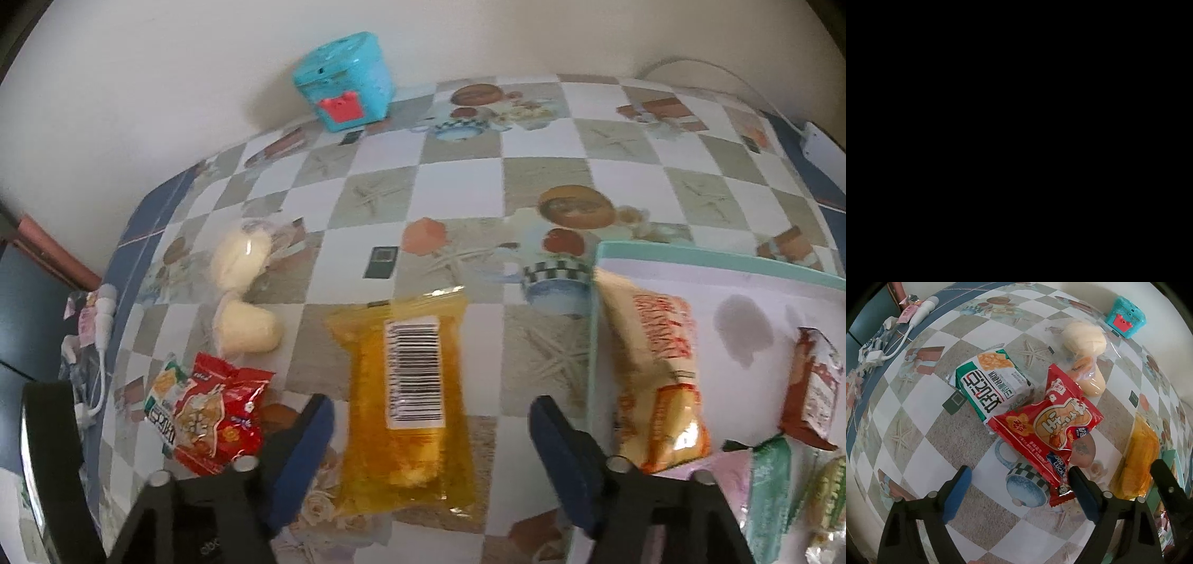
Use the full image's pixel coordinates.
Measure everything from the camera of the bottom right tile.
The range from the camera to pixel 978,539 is 104 mm.
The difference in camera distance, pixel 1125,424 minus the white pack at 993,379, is 30 mm.
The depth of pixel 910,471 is 112 mm.
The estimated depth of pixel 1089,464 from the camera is 125 mm.
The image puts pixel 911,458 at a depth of 115 mm.
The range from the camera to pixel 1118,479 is 123 mm.
